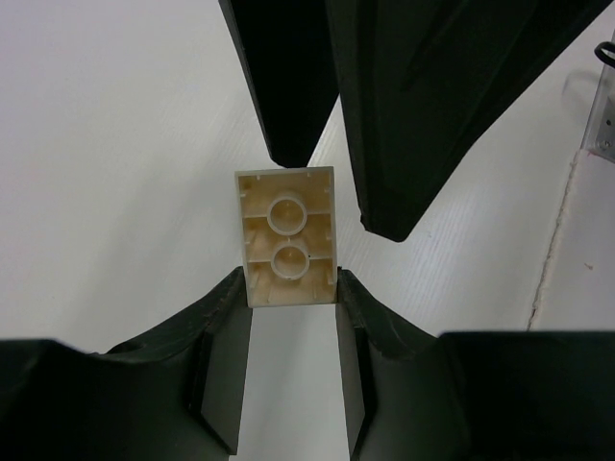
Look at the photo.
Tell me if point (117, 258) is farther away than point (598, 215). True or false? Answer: false
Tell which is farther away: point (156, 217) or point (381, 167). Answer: point (156, 217)
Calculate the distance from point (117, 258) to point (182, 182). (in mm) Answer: 87 millimetres
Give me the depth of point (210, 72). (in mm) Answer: 367 millimetres
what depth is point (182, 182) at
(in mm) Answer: 344 millimetres
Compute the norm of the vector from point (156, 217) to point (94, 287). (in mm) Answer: 78 millimetres
